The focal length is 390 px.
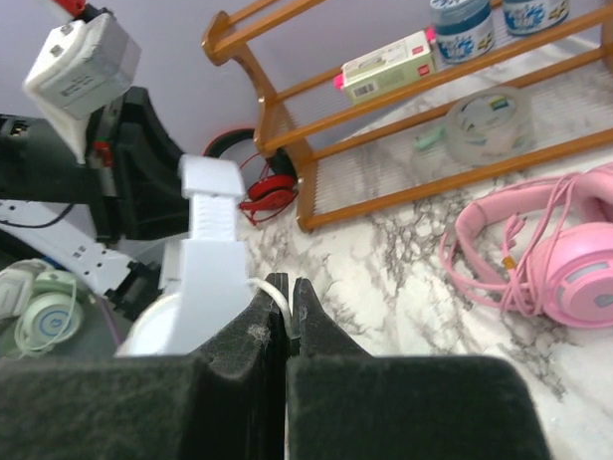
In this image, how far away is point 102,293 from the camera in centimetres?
52.6

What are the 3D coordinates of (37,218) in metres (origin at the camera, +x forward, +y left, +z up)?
(0.483, 0.334, 0.014)

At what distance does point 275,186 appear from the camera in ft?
2.210

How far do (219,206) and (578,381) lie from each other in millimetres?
363

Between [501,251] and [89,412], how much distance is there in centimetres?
50.1

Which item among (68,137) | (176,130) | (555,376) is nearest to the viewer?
(68,137)

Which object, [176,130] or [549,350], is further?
[176,130]

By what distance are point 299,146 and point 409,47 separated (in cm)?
26.3

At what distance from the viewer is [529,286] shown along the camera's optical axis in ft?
1.161

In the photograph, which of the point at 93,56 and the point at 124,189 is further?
the point at 124,189

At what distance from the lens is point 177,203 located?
0.290 meters

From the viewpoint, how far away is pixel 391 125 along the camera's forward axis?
2.241 feet

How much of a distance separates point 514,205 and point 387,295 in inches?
7.41

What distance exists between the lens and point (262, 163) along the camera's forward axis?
2.630 ft

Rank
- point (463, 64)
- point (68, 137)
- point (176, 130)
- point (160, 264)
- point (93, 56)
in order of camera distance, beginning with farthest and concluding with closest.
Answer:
point (176, 130), point (160, 264), point (463, 64), point (68, 137), point (93, 56)

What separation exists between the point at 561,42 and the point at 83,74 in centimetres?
73.2

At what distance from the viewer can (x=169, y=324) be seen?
17.9 centimetres

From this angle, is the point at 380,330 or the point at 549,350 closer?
the point at 549,350

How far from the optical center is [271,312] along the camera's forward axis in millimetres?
104

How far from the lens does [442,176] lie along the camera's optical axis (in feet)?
1.901

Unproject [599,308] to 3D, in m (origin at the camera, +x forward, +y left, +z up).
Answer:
(0.332, -0.256, -0.068)

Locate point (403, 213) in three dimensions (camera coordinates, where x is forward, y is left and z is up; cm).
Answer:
(57.4, -14.3, 2.4)

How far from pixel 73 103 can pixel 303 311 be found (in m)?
0.173
